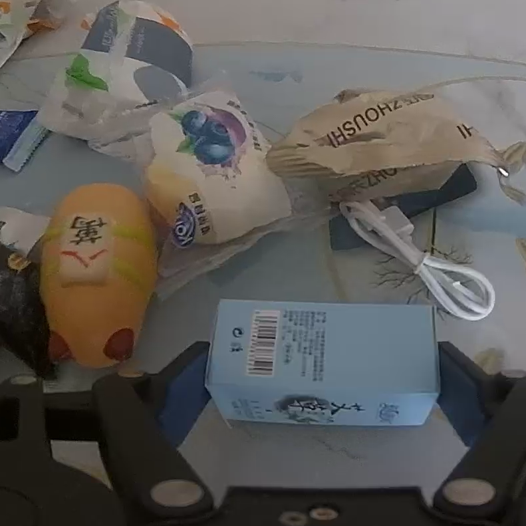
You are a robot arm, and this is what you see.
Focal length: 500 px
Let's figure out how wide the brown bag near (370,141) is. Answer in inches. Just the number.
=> 1.7
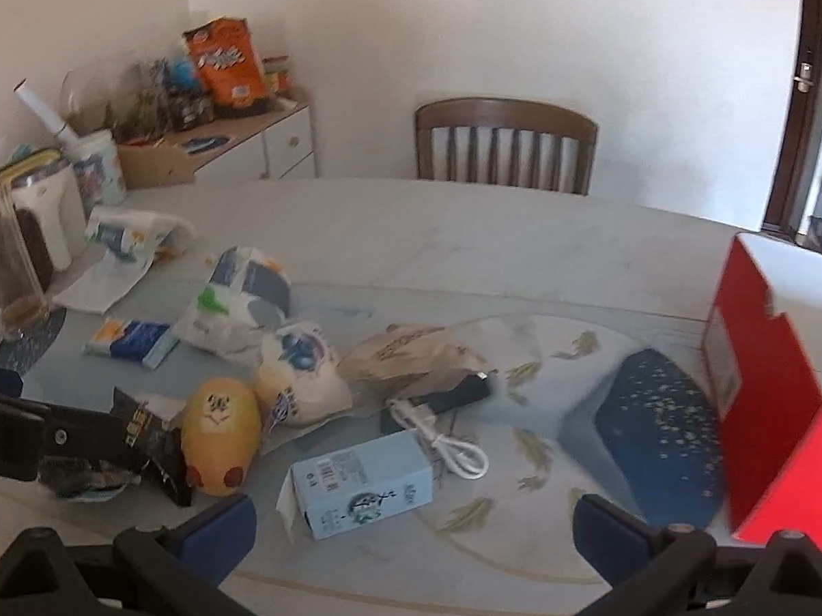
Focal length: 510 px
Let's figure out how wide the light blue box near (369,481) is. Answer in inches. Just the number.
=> 1.6
